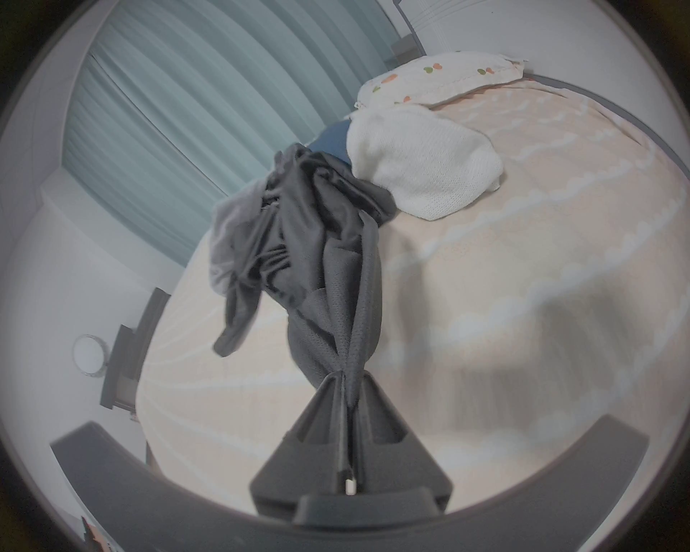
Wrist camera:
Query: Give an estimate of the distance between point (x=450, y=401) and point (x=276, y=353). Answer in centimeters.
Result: 17 centimeters
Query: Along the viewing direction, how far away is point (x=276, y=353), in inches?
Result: 7 inches
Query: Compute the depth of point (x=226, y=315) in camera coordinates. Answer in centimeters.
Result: 25 centimeters
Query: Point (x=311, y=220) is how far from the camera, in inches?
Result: 6 inches
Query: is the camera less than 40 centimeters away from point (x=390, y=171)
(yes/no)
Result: Yes
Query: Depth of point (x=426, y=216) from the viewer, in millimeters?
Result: 165 millimeters
